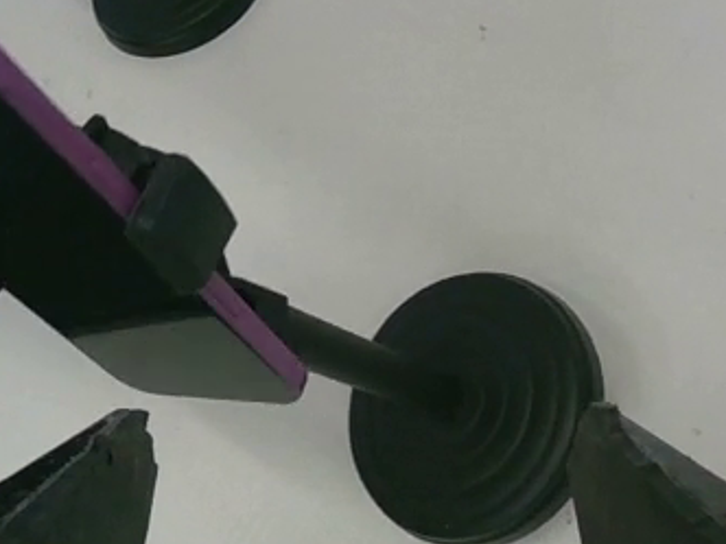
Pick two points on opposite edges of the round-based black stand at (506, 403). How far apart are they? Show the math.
True size ≈ 10.8 cm
Endpoints: (349, 437), (602, 383)
Size in the image = √((602 - 349)² + (437 - 383)²) = 259 px
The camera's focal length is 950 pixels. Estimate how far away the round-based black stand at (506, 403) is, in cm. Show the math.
Depth = focal length × true size / size in the image = 950 × 10.8 / 259 = 39.6 cm
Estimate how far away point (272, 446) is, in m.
0.428
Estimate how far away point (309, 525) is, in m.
0.406
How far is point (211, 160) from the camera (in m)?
0.513
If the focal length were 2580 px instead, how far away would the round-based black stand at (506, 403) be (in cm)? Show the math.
Depth = focal length × true size / size in the image = 2580 × 10.8 / 259 = 107.6 cm
